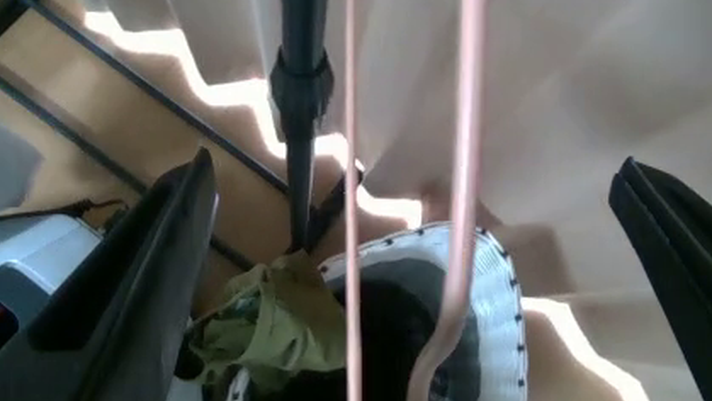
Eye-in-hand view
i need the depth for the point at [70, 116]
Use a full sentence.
From the viewpoint of this photo, the point at [70, 116] is 104.7 centimetres away.
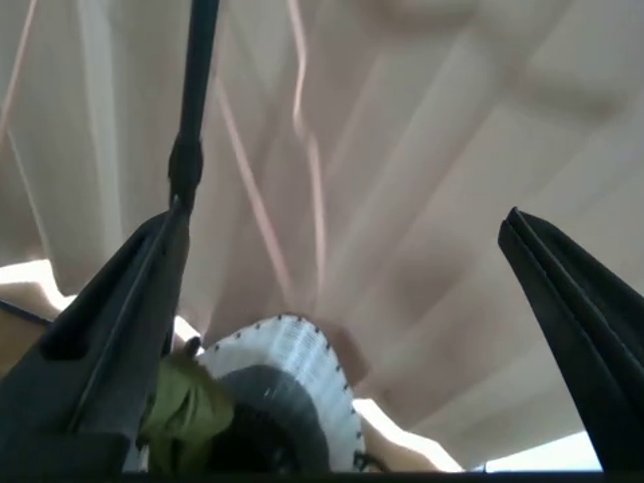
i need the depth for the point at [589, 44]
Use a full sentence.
From the viewpoint of this photo, the point at [589, 44] is 44.5 centimetres away.
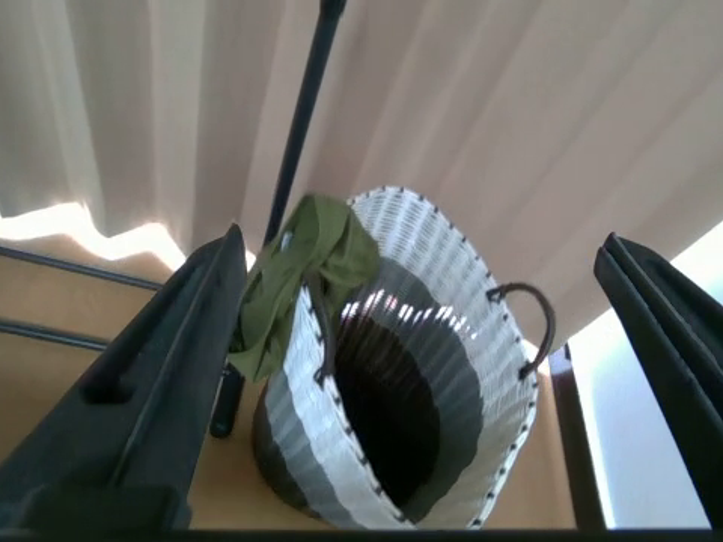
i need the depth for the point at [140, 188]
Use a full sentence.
From the viewpoint of this photo, the point at [140, 188] is 98.6 centimetres away.
